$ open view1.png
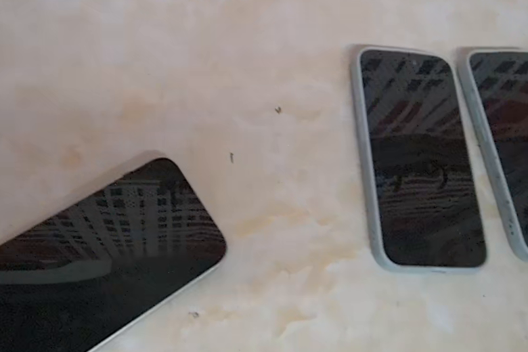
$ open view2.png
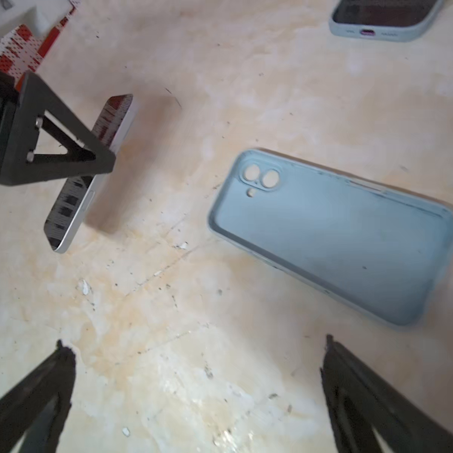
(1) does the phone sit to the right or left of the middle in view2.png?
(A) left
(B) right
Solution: A
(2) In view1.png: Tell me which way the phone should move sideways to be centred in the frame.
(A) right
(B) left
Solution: B
